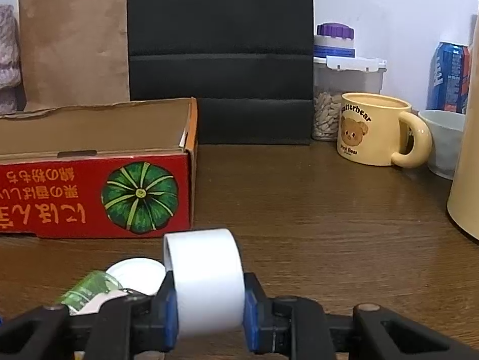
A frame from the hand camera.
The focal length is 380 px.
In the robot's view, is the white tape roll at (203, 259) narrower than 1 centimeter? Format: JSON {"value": false}
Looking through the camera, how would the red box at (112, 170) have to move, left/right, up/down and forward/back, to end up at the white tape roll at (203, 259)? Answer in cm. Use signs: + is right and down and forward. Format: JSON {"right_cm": 7.0, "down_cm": 3.9, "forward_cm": -14.6}
